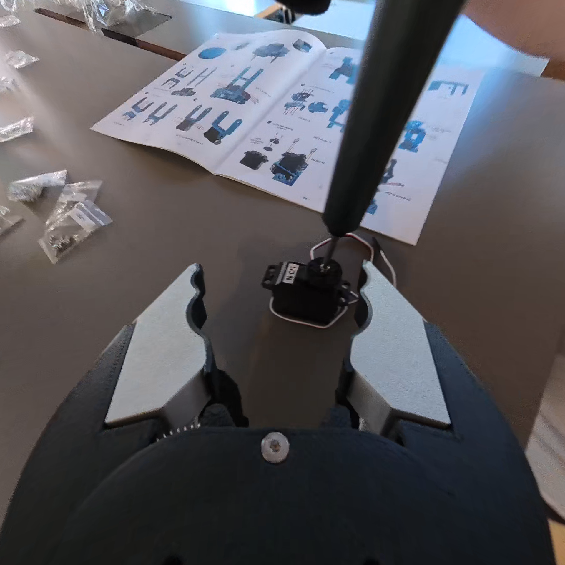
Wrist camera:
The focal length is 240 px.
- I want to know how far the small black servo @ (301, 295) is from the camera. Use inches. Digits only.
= 5.9
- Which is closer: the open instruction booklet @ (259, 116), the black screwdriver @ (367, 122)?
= black screwdriver
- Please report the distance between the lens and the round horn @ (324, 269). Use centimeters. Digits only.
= 13.6
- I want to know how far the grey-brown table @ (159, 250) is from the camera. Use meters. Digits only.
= 0.214
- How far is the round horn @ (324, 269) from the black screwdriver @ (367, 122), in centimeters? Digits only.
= 8.2
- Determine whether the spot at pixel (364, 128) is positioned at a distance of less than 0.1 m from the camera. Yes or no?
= yes
